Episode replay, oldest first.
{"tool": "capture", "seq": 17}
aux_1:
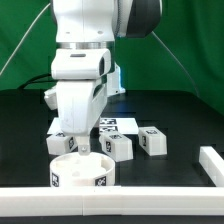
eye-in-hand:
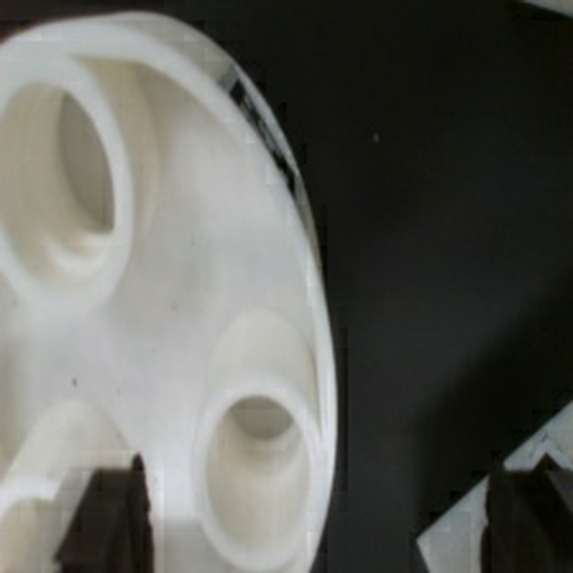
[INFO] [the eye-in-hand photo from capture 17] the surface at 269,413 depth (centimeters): 12
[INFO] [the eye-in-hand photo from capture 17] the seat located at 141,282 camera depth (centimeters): 11
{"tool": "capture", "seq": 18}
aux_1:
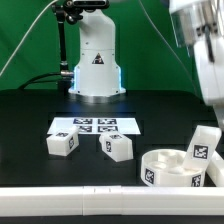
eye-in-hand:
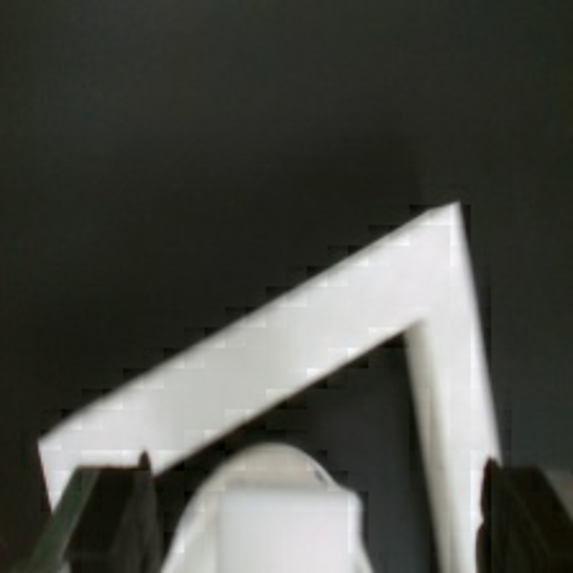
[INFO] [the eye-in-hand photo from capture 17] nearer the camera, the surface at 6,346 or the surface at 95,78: surface at 95,78
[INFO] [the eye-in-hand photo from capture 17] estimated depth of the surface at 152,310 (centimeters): 11
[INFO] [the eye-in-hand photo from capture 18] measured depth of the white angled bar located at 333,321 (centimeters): 16
